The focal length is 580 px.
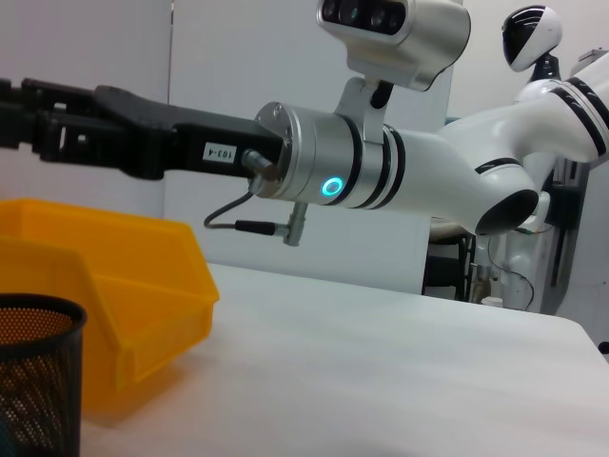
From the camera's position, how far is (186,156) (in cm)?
30.7

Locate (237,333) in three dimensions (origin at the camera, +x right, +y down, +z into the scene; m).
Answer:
(-0.061, 0.105, 0.590)

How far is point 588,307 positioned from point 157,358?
5.786 feet

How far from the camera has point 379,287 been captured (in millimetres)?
814

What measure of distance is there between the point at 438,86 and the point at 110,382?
0.550m

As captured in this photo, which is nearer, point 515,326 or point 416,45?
point 416,45

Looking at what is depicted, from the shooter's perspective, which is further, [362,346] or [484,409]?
[362,346]

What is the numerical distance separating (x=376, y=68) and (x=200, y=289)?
0.839ft

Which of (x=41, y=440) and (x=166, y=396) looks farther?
(x=166, y=396)

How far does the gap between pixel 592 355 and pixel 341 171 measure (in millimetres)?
446

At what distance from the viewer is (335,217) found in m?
0.810

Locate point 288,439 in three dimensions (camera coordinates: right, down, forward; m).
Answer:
(-0.006, 0.144, 0.403)

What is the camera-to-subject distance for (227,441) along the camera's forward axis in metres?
0.394

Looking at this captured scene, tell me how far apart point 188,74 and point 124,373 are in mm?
533

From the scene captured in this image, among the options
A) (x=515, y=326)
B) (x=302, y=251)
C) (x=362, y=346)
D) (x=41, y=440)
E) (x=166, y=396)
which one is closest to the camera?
(x=41, y=440)

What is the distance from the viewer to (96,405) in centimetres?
40.7

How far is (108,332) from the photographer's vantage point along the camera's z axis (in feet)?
1.239

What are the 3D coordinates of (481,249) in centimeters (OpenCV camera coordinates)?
(66.2, 6.9, 210.6)

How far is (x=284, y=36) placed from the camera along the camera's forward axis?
77.8 cm

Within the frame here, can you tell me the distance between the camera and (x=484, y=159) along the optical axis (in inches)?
15.88

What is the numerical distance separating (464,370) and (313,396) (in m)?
0.169

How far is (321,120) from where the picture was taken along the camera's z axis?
13.38 inches

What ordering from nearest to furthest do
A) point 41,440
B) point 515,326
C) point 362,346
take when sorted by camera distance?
point 41,440 < point 362,346 < point 515,326
